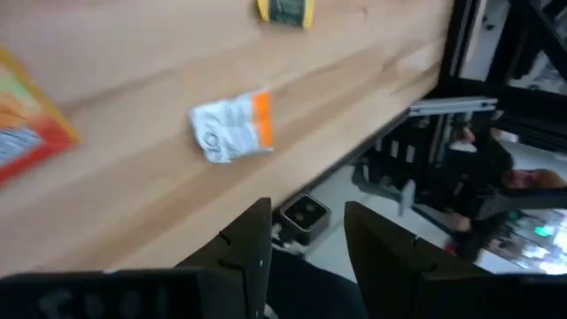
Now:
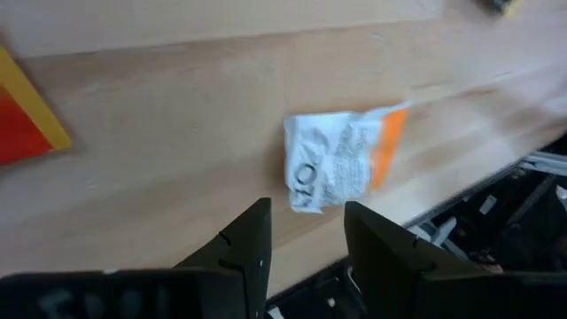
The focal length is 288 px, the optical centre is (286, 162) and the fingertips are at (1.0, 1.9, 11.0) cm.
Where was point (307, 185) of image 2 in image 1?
[215, 146]
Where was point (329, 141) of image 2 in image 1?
[218, 118]
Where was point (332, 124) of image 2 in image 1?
[217, 108]
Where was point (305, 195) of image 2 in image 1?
[216, 152]
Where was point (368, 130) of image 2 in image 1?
[243, 107]
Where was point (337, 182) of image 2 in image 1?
[235, 141]
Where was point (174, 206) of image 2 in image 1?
[141, 169]
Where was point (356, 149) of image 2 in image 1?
[239, 120]
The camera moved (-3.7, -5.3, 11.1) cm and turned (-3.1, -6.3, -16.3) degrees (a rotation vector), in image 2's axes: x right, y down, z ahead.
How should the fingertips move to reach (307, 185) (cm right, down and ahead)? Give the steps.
In image 1: (215, 146)
Lens distortion: small
Corrected for the turn = (215, 146) rotated by (3.1, 6.3, 16.3) degrees = (256, 116)
Shift in y = 116 − 185 = -69 px
Pixels from centre = 116 − 162 = -46 px
Depth = (focal length × move down − pixels from centre × move ahead) / shift = (288 × (-5.3) − (-46) × 11.1) / (-69) = (-1526.4 − (-510.6)) / (-69) = -1015.8 / (-69) = 14.7 cm
Right of the camera = (x − centre x) × depth / focal length = (307 − 286) × 14.7 / 288 = 1.1 cm
Down from the camera = (y − centre y) × depth / focal length = (185 − 162) × 14.7 / 288 = 1.2 cm
From the fingertips = (right, down, depth) − fingertips = (1.1, 1.2, 14.7) − (1.0, 1.9, 11.0) = (0.1, -0.7, 3.7) cm
Is that point where the fingertips would close? no
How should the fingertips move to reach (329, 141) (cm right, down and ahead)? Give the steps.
In image 1: (218, 118)
Lens distortion: small
Corrected for the turn = (218, 118) rotated by (3.1, 6.3, 16.3) degrees = (267, 90)
Shift in x = 267 − 329 = -62 px
Pixels from centre = 267 − 286 = -19 px
Depth = (focal length × move right − pixels from centre × move ahead) / shift = (288 × (-3.7) − (-19) × 11.1) / (-62) = (-1065.6 − (-210.9)) / (-62) = -854.7 / (-62) = 13.8 cm
Right of the camera = (x − centre x) × depth / focal length = (329 − 286) × 13.8 / 288 = 2.1 cm
Down from the camera = (y − centre y) × depth / focal length = (141 − 162) × 13.8 / 288 = -1.0 cm
From the fingertips = (right, down, depth) − fingertips = (2.1, -1.0, 13.8) − (1.0, 1.9, 11.0) = (1.1, -2.9, 2.8) cm
Is that point where the fingertips would close? no
